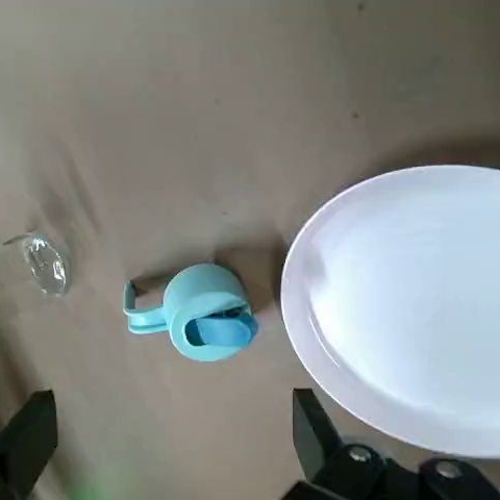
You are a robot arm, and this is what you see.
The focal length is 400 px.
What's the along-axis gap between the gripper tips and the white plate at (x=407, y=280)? ~0.091 m
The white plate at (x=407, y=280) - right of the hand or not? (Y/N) Y
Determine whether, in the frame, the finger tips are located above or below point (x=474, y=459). above
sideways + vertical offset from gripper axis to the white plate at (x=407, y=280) right 0.134 m; up 0.027 m
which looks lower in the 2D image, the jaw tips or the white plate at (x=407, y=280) the jaw tips
